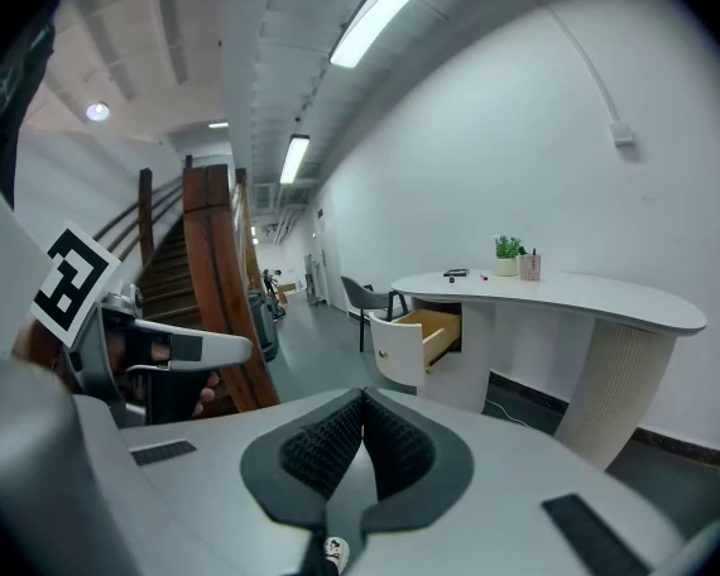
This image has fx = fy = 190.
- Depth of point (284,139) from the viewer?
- I'd estimate 223.1 centimeters.
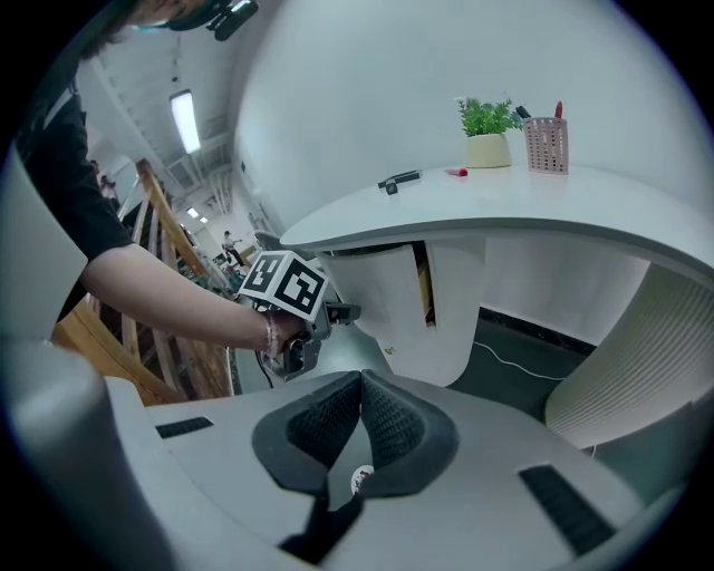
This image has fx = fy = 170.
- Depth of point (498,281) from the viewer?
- I'd estimate 64.1 centimeters.
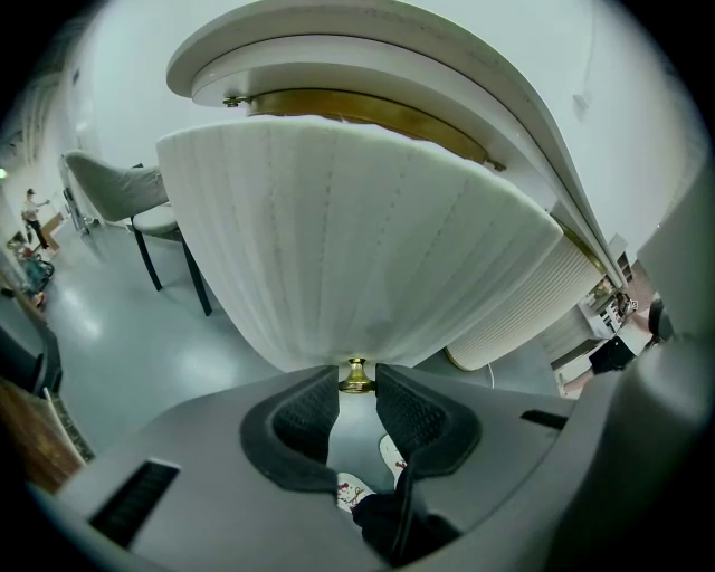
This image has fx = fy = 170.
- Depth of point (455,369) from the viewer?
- I'd estimate 74.0 centimeters.
